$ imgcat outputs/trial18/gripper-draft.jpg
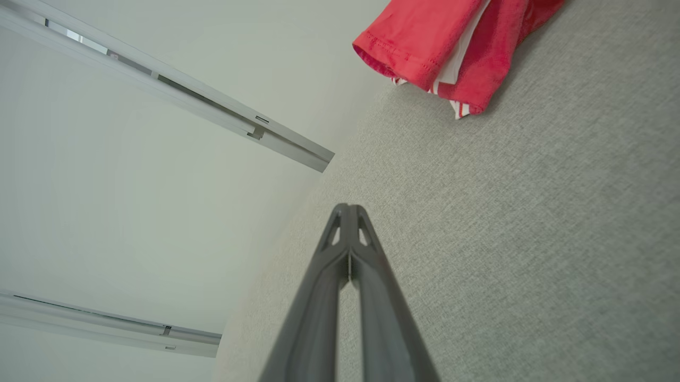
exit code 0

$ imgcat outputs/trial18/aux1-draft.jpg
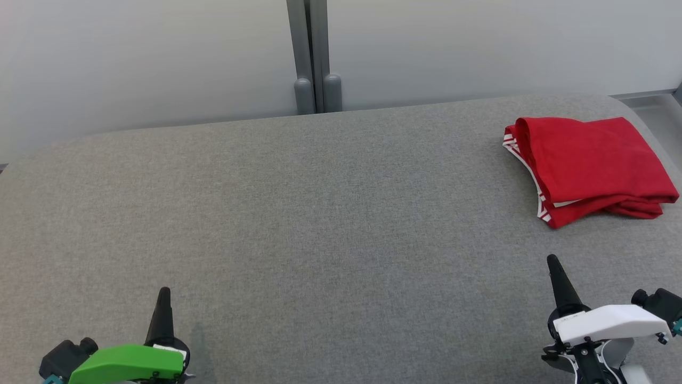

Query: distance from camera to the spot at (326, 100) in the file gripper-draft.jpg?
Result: 52.3 cm.
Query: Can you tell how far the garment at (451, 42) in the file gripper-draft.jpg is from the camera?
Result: 16.6 cm.
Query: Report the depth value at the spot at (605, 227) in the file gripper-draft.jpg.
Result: 11.3 cm.
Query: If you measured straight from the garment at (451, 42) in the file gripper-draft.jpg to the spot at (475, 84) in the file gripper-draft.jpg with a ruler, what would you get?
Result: 3.1 cm.
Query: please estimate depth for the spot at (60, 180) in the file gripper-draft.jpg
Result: 48.7 cm.
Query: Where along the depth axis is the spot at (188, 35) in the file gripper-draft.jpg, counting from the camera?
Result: 40.7 cm.
